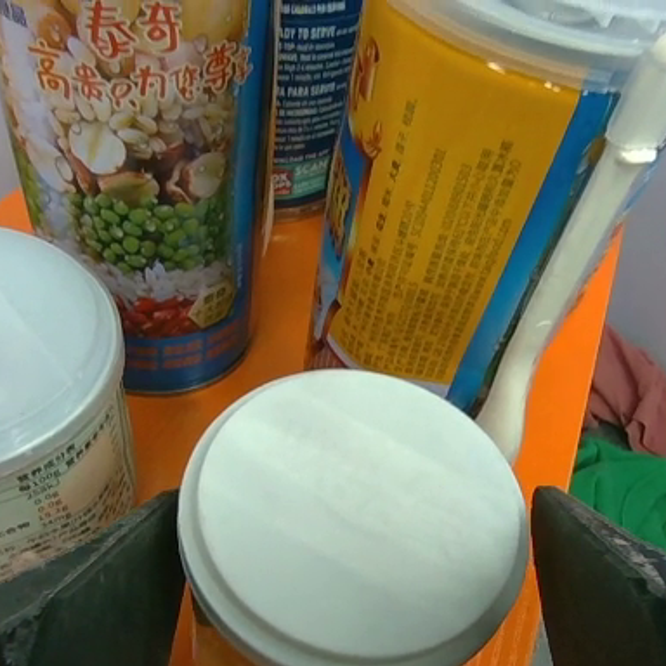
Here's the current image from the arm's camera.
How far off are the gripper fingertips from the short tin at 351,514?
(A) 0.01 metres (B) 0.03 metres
B
